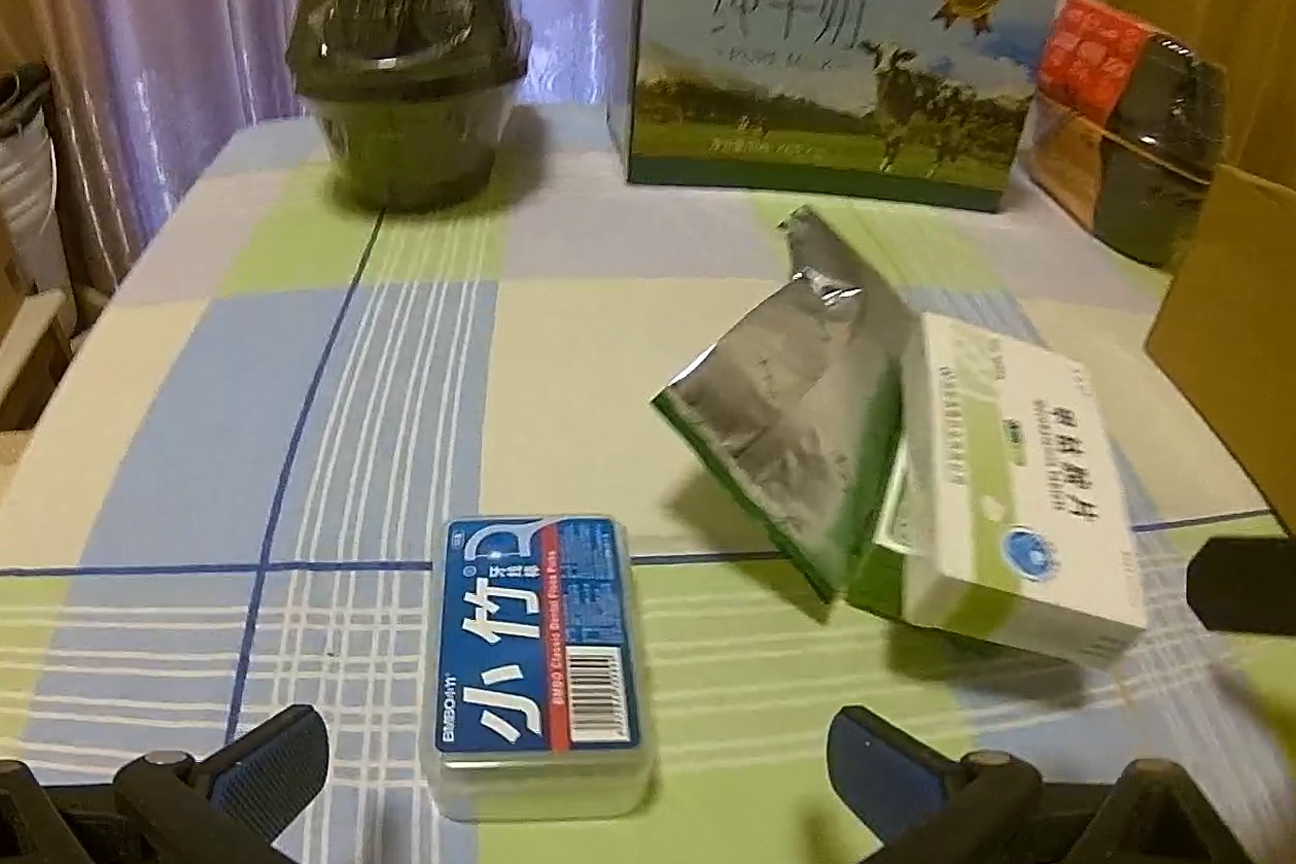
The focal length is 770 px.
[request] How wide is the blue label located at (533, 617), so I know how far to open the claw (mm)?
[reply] about 48 mm
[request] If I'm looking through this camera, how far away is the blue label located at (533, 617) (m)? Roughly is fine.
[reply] about 0.20 m
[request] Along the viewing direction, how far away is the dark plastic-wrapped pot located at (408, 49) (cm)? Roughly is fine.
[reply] about 31 cm
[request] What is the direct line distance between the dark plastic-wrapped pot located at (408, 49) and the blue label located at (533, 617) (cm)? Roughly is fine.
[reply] about 29 cm
